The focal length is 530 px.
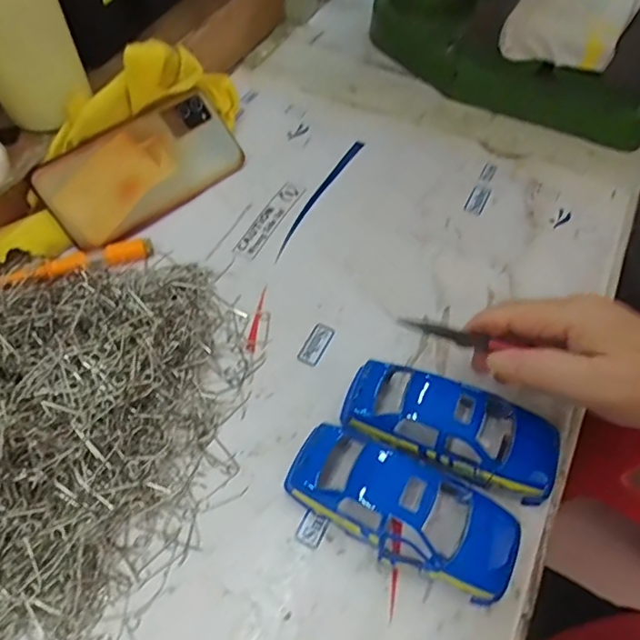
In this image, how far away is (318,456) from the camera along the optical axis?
0.985 ft

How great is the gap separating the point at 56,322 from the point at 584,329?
31.6 cm

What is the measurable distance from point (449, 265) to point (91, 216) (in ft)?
0.924

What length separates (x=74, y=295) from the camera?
356mm

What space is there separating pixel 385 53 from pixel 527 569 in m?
0.527

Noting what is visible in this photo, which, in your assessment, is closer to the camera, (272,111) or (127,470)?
(127,470)

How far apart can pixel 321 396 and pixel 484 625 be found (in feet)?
0.513

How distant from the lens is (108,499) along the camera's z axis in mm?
304

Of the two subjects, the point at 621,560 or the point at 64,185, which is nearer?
the point at 64,185

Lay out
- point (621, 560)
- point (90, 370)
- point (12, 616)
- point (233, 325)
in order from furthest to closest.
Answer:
point (621, 560) > point (233, 325) > point (90, 370) > point (12, 616)

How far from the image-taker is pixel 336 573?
29.5 cm

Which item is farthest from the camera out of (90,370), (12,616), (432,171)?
(432,171)

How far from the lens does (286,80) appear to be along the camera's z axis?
567 mm

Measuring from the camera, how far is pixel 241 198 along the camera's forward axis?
46.1 cm

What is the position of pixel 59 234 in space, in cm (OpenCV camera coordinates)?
(-20.0, -6.6, 40.9)

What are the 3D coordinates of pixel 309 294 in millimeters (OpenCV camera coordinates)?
(-8, -20, 404)

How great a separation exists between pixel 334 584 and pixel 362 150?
370 millimetres

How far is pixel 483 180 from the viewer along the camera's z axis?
1.560 ft

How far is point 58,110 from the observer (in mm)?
401

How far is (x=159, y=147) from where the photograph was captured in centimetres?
44.1

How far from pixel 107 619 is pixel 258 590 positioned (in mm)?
79

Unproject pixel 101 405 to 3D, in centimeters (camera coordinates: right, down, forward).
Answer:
(-13.0, 5.1, 31.8)

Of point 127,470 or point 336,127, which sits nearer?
point 127,470
